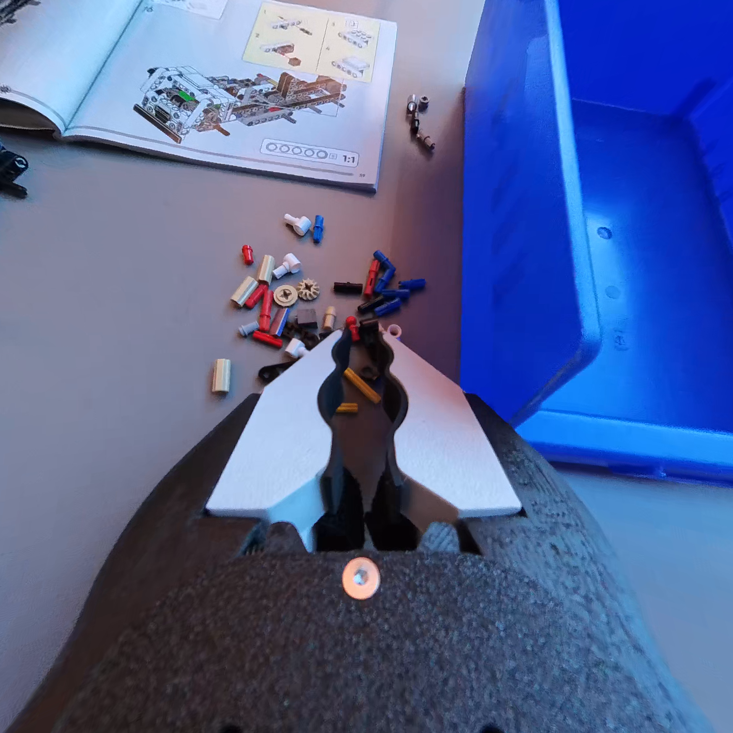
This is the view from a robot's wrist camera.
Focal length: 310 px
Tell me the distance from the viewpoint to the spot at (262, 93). 21.5cm
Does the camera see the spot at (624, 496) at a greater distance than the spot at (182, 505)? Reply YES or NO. YES
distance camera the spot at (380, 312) 16.9cm
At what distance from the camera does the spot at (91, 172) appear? 18.5cm
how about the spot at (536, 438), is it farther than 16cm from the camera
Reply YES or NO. NO
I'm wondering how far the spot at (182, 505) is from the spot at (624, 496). 19.2cm
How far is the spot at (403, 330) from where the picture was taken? 17.1cm
